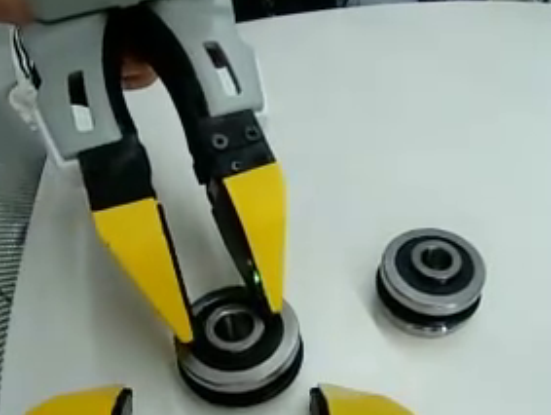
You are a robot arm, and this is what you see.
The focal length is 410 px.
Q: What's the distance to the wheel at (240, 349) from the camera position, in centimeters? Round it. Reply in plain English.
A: Somewhere near 13 cm.
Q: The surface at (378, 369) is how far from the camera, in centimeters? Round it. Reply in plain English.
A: Somewhere near 14 cm.
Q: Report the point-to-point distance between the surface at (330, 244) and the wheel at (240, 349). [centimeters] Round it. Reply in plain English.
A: roughly 8 cm
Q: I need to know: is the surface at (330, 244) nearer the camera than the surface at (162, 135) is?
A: yes
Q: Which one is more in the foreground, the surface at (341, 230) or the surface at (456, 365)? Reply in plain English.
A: The surface at (456, 365) is closest.
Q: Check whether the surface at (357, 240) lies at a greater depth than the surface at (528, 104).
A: no
